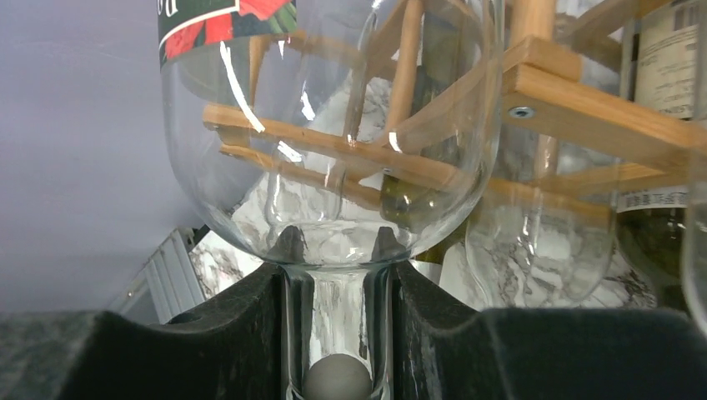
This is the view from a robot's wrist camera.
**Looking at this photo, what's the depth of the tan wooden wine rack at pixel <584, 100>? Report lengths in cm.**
Close to 10.6 cm.

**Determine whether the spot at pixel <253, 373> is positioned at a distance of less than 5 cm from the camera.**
no

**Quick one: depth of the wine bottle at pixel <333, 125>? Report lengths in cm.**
9.3 cm or so.

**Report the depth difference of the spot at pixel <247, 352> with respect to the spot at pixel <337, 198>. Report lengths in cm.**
-2.7 cm.

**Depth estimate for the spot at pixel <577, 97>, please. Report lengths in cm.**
That's 10.5 cm.

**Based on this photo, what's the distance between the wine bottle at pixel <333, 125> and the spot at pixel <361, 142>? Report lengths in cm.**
0.8 cm or so.

